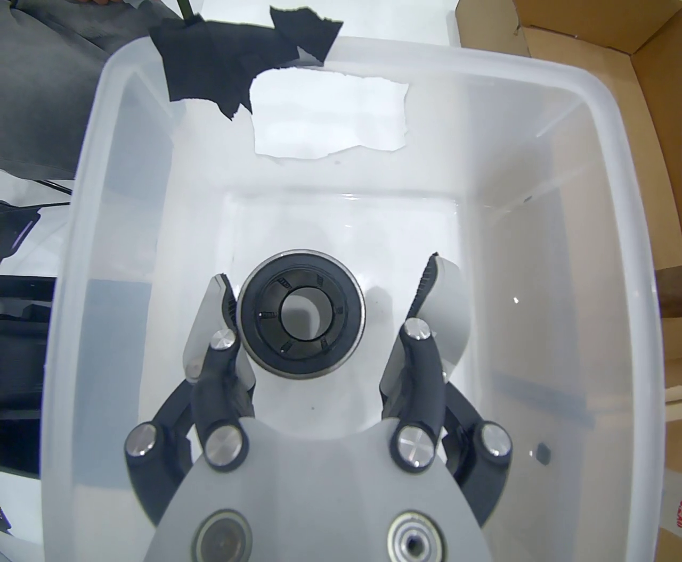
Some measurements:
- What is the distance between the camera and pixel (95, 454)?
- 7.7 cm
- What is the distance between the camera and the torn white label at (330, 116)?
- 11.8 cm
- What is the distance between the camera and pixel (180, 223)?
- 17.0 cm
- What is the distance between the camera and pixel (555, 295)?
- 11.0 cm
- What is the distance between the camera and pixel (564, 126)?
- 10.5 cm
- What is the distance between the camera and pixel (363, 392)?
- 16.2 cm
